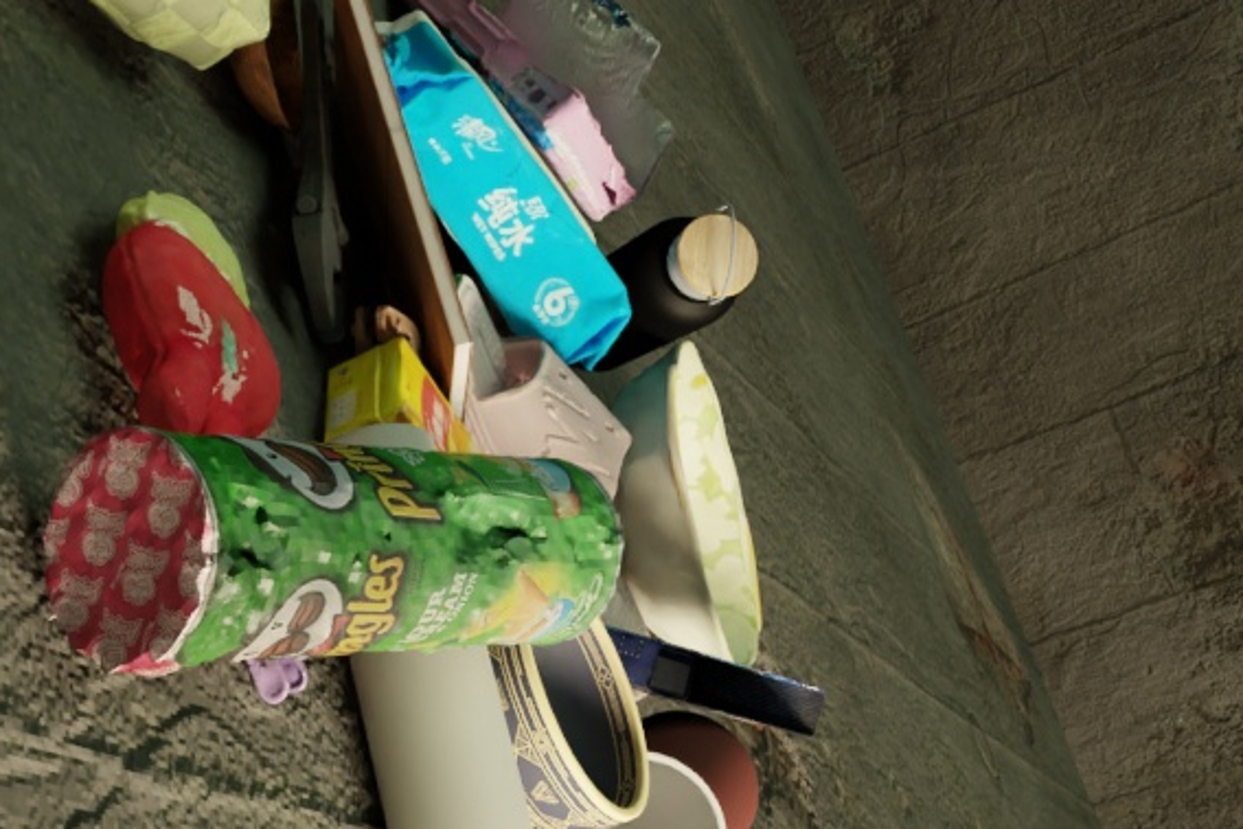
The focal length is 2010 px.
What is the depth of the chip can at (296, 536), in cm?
67.0
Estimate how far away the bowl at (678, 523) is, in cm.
113.7
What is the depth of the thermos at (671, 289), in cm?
111.3
